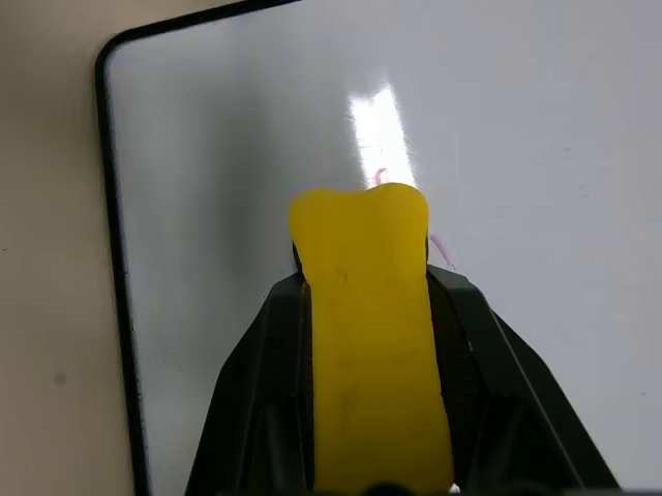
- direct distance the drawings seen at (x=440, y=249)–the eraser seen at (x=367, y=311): 4.6 cm
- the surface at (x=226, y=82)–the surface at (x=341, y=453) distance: 11.3 cm
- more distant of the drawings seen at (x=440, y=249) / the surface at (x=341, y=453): The drawings seen at (x=440, y=249)
